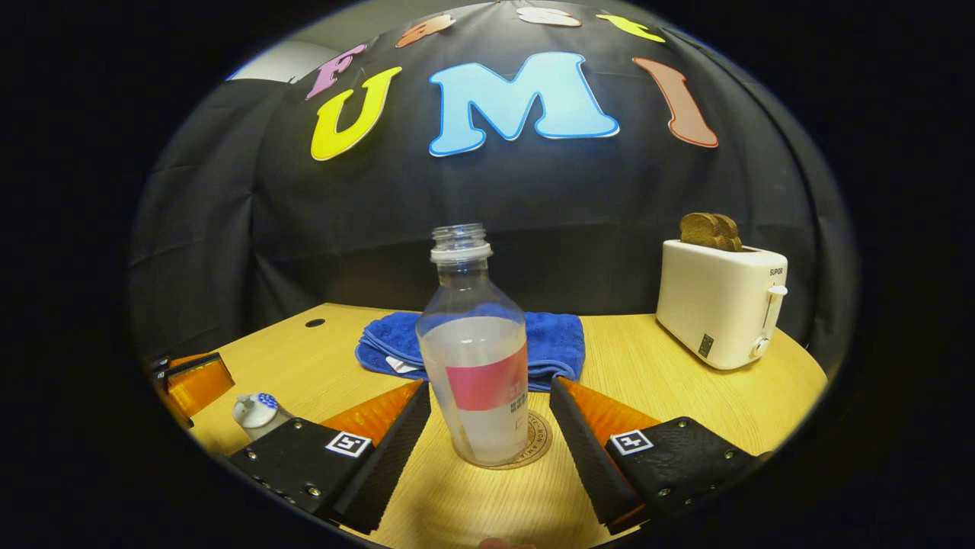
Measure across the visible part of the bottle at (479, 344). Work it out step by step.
Physical size ≈ 4.6 cm
Opposite edges: (420, 348), (526, 341)
Size in pixels = √((526 - 420)² + (348 - 341)²) = 106 px
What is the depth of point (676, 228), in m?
0.281
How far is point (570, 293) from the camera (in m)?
0.363
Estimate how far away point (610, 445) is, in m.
0.062
